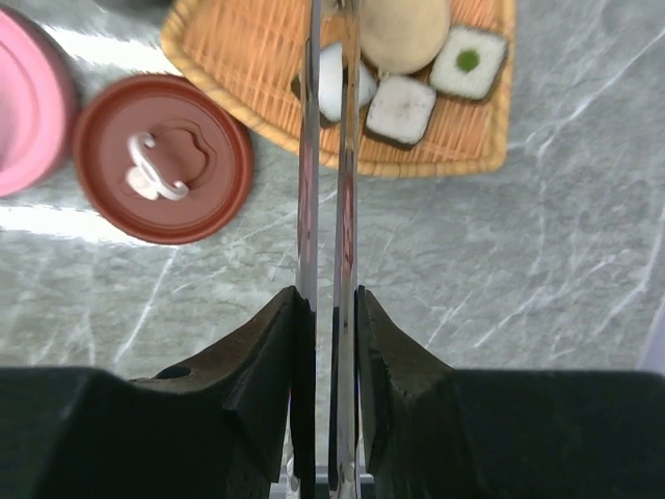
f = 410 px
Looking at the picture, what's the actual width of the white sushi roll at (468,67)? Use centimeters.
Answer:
I'd put it at 3.9 cm.
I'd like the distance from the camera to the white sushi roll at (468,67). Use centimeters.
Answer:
Estimated at 26.1 cm.
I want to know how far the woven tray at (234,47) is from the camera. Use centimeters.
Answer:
Around 25.3 cm.
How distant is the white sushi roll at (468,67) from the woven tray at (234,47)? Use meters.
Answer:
0.149 m or so.
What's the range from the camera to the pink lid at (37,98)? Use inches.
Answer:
About 9.8 in from the camera.
